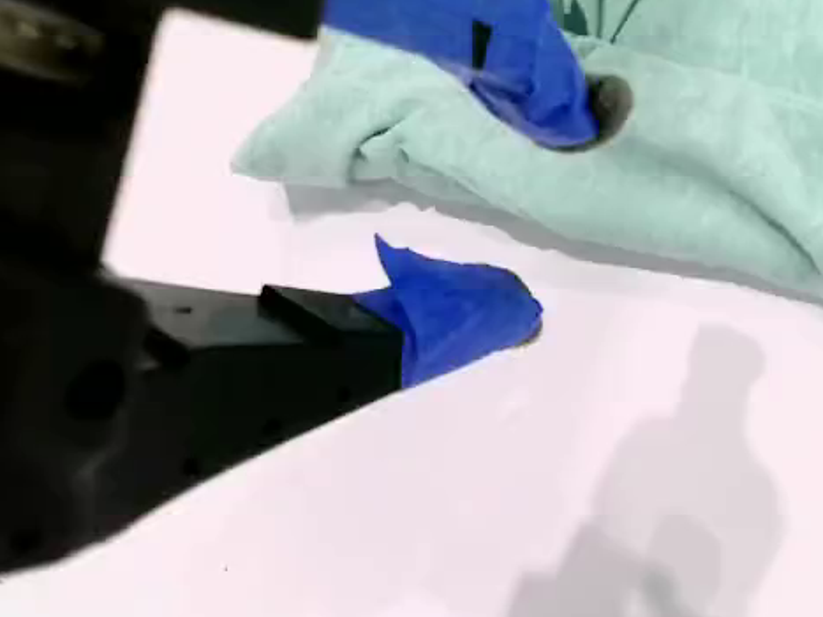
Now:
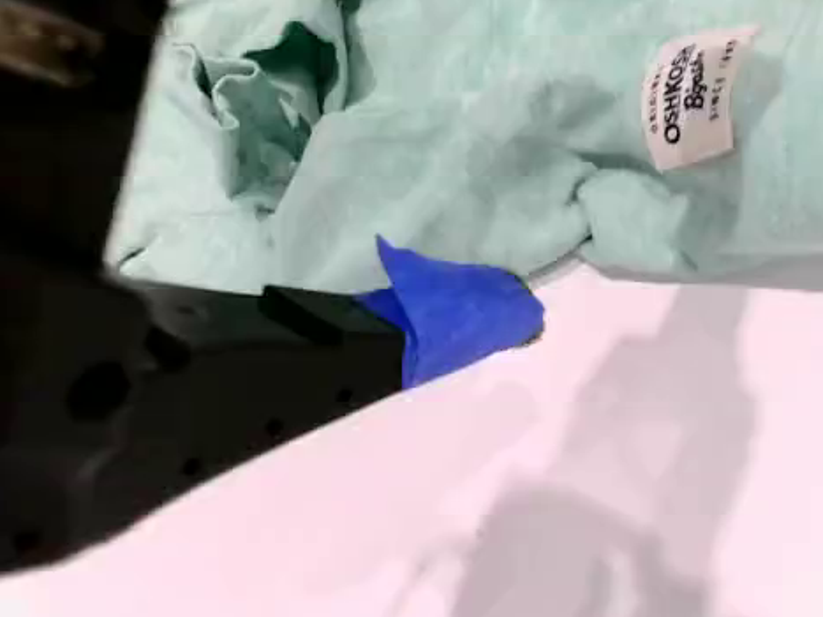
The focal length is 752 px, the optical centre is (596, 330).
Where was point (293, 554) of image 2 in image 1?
[660, 534]
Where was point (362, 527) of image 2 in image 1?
[759, 505]
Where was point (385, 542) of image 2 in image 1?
[797, 523]
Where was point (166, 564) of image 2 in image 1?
[484, 542]
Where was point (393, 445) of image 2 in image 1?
[796, 406]
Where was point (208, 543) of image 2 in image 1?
[540, 519]
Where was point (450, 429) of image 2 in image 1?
out of view
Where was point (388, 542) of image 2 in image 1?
[803, 523]
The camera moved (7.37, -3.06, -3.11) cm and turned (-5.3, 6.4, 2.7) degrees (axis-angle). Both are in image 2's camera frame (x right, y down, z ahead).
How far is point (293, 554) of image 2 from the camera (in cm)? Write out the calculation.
In image 1: (660, 534)
Lens distortion: too large to triangulate
Depth by eye ≈ 19.5 cm
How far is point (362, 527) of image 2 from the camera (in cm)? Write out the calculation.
In image 1: (759, 505)
Lens distortion: too large to triangulate
Depth by eye ≈ 18.7 cm
